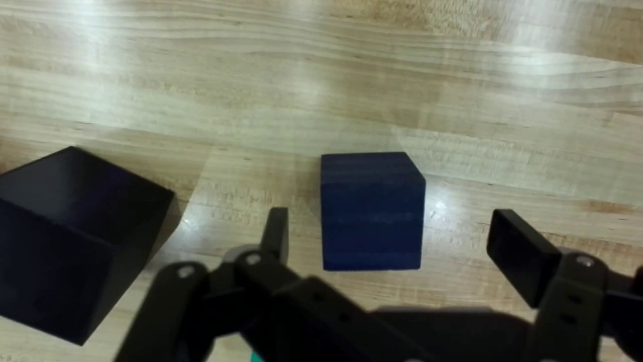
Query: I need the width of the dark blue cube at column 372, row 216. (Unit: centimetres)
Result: Approximately 5.0 centimetres.
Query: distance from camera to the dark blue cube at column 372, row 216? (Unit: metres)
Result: Approximately 0.180 metres.
